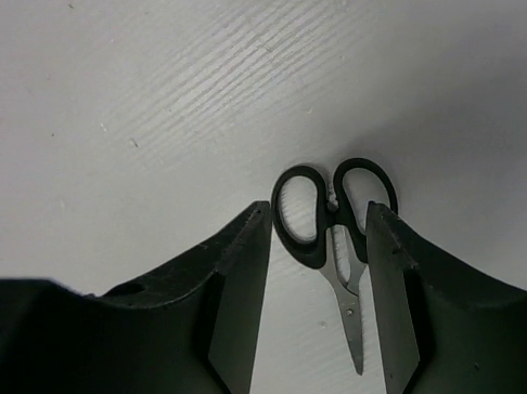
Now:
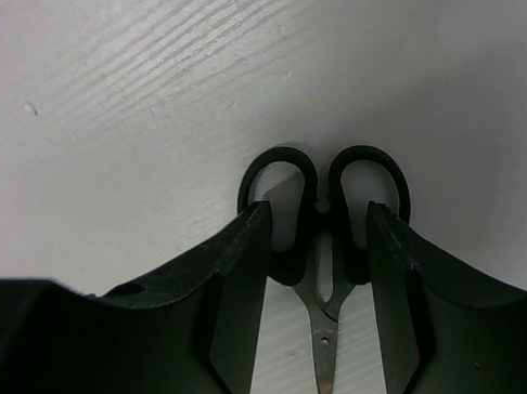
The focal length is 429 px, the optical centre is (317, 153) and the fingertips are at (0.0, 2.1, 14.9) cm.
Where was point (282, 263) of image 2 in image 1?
[309, 250]
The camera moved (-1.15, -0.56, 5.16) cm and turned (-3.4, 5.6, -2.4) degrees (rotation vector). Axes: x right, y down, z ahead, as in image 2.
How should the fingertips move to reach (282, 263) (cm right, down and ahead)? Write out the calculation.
In image 1: (309, 250)
Lens distortion: small
With the camera's turn undone = (309, 250) rotated by (3.4, -5.6, 2.4) degrees = (264, 223)
Disparity in y = 223 − 263 = -40 px
Pixels from centre = 223 − 153 = 70 px
Depth = (focal length × move down − pixels from centre × move ahead) / disparity = (429 × (-0.56) − 70 × 5.16) / (-40) = (-240.24 − 361.2) / (-40) = -601.44 / (-40) = 15.0 cm
Right of the camera = (x − centre x) × depth / focal length = (282 − 317) × 15.0 / 429 = -1.2 cm
Down from the camera = (y − centre y) × depth / focal length = (263 − 153) × 15.0 / 429 = 3.8 cm
From the fingertips = (right, down, depth) − fingertips = (-1.2, 3.8, 15.0) − (0.0, 2.1, 14.9) = (-1.2, 1.7, 0.1) cm
Would the fingertips close on that exact spot? maybe
